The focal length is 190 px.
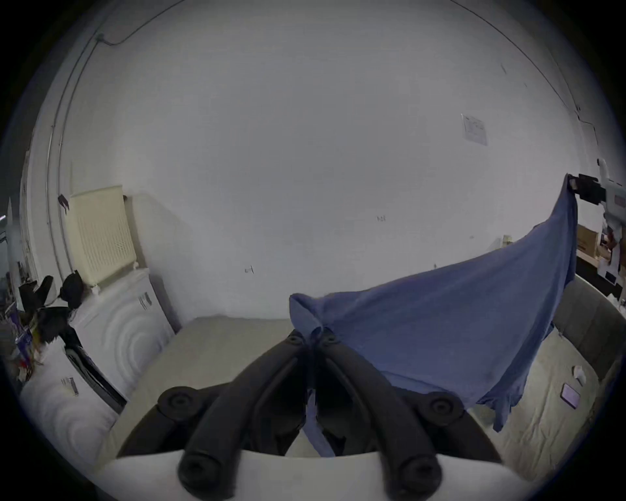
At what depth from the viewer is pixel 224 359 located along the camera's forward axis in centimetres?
62.2

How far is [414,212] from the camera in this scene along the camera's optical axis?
77.2cm

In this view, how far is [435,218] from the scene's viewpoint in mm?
779

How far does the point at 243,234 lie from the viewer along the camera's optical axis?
31.67 inches

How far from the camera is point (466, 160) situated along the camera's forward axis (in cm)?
67.7

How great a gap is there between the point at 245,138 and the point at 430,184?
2.833 ft

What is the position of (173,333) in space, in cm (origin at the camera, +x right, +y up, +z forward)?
(-86.1, -50.8, 85.2)

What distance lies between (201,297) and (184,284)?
0.129 meters

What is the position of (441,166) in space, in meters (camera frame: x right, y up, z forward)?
(0.621, 0.410, 0.698)

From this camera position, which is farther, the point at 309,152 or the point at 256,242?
the point at 256,242

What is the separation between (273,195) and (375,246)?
1.669 feet

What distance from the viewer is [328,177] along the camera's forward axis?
731 mm

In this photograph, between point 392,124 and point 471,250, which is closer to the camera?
point 392,124

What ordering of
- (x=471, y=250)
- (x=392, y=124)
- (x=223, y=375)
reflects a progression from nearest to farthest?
(x=223, y=375), (x=392, y=124), (x=471, y=250)

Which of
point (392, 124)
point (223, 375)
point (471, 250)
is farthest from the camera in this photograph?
point (471, 250)

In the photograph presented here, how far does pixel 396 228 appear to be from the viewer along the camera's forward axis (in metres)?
0.797

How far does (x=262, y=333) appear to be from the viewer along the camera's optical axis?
0.799 meters

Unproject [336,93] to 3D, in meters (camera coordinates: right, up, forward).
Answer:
(0.100, 0.683, 0.608)

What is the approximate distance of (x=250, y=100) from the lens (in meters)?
0.610

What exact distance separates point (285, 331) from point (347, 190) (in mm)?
698

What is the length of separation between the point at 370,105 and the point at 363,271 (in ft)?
2.537

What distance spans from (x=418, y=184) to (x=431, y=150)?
0.633ft
